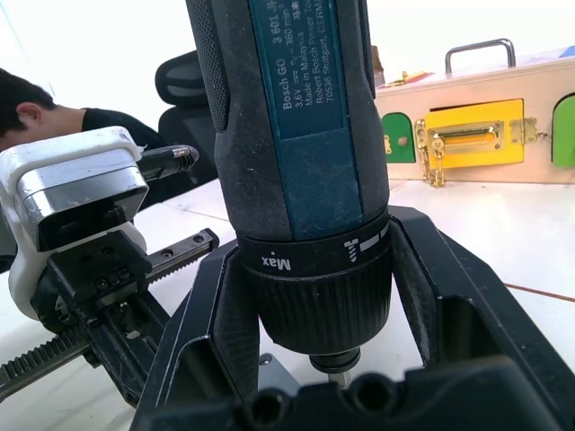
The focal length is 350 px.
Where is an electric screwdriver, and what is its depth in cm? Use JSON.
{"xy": [286, 65], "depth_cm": 6.2}
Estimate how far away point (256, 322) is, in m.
0.086
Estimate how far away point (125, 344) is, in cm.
14.0
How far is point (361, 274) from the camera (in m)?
0.076
